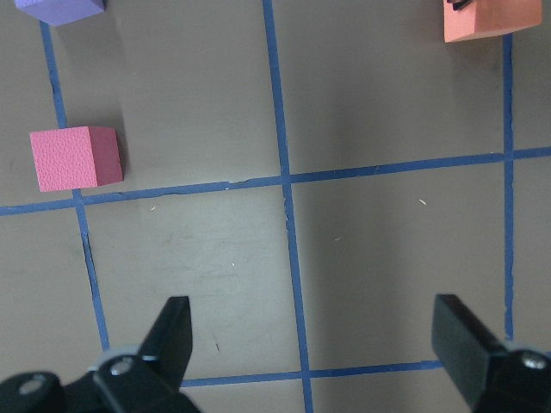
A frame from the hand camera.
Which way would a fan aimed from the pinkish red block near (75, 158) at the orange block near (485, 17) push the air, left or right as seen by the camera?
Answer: right
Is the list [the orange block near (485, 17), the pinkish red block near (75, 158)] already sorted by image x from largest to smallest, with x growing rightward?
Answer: yes
